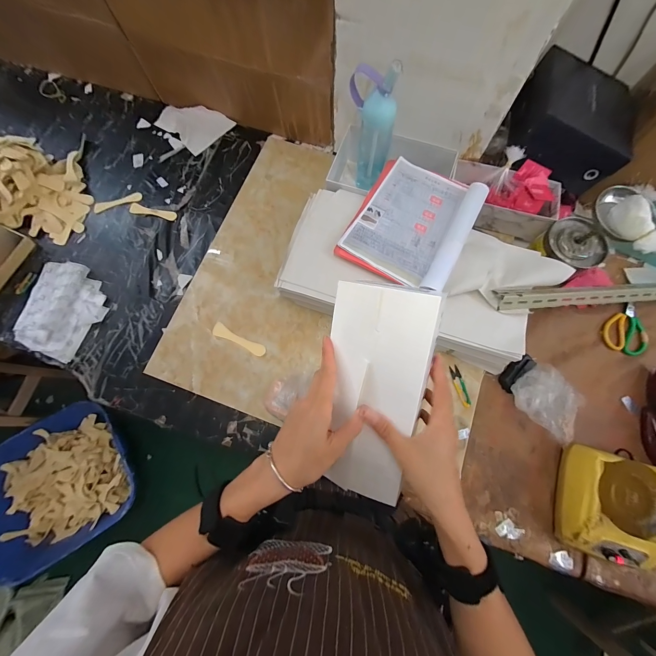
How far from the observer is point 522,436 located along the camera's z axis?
0.686 meters

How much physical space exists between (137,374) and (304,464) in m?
0.640

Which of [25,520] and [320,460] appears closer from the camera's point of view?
[320,460]

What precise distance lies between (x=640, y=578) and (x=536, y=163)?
0.986 metres

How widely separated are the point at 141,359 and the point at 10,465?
47.47 inches

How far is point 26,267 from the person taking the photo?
0.835 metres

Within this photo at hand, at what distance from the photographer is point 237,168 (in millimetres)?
896

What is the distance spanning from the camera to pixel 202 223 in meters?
0.858

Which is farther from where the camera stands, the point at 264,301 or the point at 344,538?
the point at 264,301

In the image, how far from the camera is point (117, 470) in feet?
4.200

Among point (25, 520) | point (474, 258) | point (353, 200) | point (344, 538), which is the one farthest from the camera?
point (25, 520)

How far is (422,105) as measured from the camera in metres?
0.679

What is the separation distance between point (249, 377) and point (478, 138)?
82.0 centimetres

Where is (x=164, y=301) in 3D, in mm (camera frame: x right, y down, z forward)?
(-450, -74, 795)

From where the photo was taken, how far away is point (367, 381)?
307mm

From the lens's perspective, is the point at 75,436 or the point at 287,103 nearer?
the point at 287,103

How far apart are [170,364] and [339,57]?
0.829 m

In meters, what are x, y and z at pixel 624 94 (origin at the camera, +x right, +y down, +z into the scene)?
(0.804, -0.635, 0.783)

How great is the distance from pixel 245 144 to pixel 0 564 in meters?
1.951

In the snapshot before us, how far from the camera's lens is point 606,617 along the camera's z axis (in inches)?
42.14

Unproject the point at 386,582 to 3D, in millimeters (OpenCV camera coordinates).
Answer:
(56, 241, 273)

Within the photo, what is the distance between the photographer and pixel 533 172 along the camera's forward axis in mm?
754

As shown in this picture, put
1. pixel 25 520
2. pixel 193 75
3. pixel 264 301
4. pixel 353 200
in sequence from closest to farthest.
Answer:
pixel 353 200, pixel 264 301, pixel 193 75, pixel 25 520
